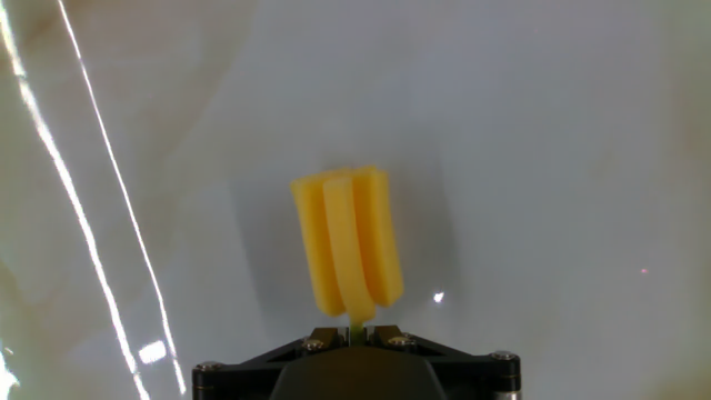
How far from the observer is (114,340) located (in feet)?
0.932

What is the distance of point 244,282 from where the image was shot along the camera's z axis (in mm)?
281

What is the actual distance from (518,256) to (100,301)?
23.5 cm

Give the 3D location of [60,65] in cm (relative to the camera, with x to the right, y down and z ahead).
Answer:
(-16.0, -7.6, 26.9)

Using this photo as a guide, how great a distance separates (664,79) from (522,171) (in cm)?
8.9

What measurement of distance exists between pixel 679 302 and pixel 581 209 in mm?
78

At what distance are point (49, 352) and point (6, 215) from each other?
81 mm

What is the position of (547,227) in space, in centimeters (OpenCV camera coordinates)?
(10.4, 1.1, 27.8)

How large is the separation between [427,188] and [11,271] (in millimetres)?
236

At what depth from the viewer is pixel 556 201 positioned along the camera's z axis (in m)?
0.277

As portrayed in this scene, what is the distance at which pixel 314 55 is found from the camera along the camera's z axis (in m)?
0.269

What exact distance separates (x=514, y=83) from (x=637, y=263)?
121mm

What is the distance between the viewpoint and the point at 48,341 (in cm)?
28.4

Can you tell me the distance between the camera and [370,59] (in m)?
0.269

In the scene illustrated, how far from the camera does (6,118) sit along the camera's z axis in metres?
0.272

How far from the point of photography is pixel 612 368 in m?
0.287

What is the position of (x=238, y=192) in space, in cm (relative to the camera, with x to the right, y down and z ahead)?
(-6.7, -0.8, 27.6)

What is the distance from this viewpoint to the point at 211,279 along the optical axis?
0.921ft
